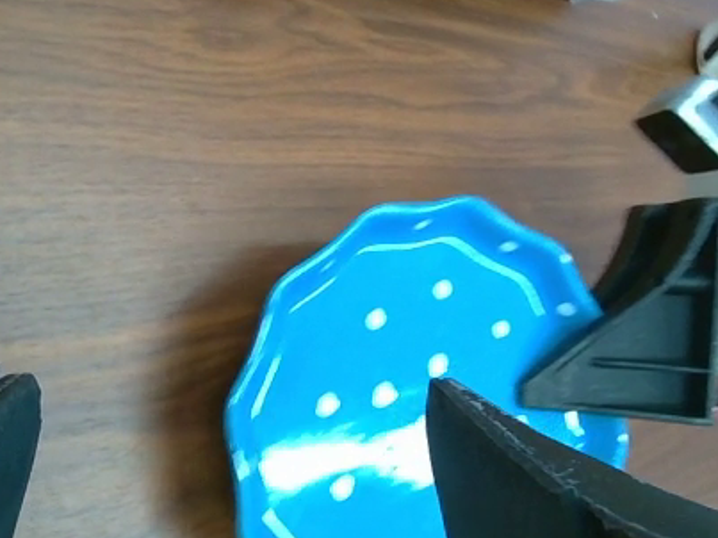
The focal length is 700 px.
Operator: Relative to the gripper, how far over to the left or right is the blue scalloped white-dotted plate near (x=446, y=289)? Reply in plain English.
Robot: The lateral offset of the blue scalloped white-dotted plate near (x=446, y=289) from the gripper fingertips is 8.7 cm to the right.
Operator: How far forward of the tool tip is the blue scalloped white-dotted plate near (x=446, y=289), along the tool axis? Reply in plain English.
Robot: The fingertips would draw even with the blue scalloped white-dotted plate near (x=446, y=289) after a forward move of 12.1 cm.
